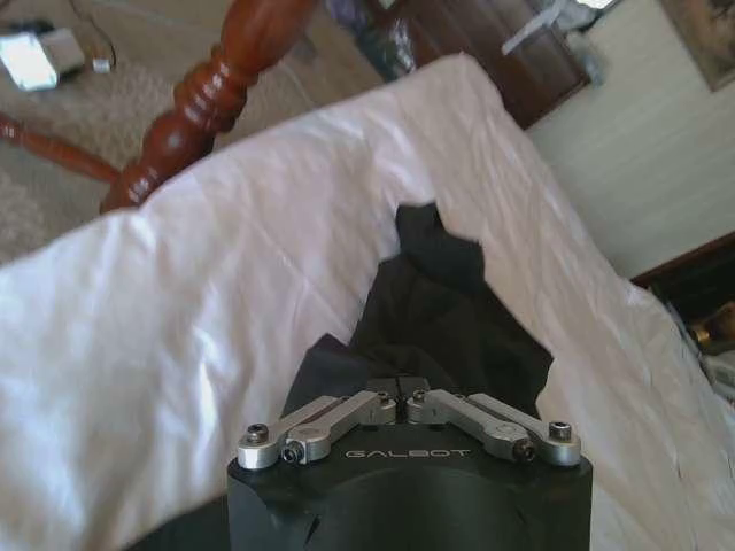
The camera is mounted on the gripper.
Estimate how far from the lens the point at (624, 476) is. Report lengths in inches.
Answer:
30.4 inches
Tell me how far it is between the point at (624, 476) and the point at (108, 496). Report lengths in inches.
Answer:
32.1 inches
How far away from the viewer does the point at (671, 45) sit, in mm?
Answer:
2906 millimeters
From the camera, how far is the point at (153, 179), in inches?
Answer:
31.7 inches
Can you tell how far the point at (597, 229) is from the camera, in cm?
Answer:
361.9 centimeters
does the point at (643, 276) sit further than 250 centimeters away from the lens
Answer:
yes
